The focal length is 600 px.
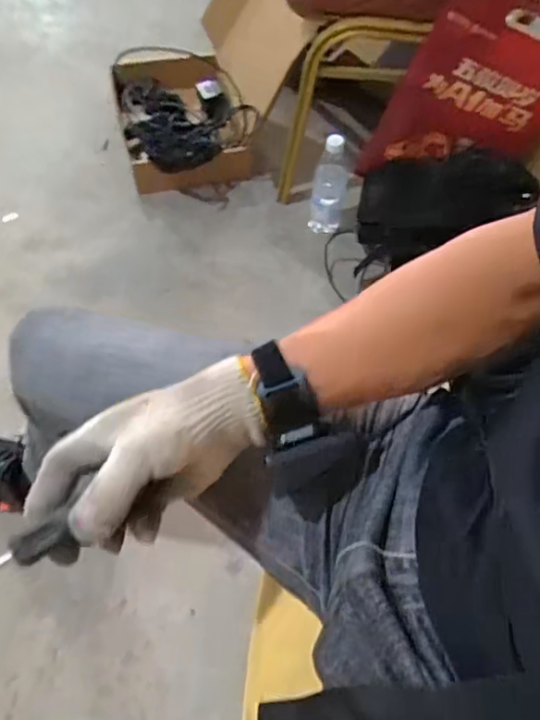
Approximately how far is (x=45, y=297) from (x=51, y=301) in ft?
0.041

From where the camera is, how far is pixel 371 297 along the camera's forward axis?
1.346 ft

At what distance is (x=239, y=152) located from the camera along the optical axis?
127.8cm

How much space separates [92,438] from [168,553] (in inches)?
20.01

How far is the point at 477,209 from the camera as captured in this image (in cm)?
113.2

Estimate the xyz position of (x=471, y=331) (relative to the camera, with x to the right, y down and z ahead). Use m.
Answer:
(0.133, -0.019, 0.392)

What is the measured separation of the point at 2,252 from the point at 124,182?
1.265 ft

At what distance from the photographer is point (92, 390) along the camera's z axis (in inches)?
19.69

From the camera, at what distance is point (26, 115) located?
1376 mm

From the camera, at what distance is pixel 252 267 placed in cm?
124.1

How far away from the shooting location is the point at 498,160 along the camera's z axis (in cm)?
106.2

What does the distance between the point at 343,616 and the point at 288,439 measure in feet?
0.403

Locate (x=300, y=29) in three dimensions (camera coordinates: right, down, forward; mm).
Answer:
(79, -864, 1560)

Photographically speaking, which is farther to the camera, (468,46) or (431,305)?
(468,46)

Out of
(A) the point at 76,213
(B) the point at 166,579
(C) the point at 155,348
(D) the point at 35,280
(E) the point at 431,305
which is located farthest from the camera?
(A) the point at 76,213

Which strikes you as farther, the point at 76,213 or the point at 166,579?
the point at 76,213

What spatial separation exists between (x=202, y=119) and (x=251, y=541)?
1.140m

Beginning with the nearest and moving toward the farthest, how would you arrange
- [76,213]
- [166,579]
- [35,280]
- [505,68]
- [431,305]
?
[431,305]
[166,579]
[505,68]
[35,280]
[76,213]

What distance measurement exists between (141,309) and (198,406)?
30.33 inches

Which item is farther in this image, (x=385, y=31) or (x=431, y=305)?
(x=385, y=31)

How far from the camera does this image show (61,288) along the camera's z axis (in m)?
1.103

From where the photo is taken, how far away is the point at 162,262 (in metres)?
1.205

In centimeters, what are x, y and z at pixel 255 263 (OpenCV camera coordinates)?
(-2.9, -20.0, 124.6)
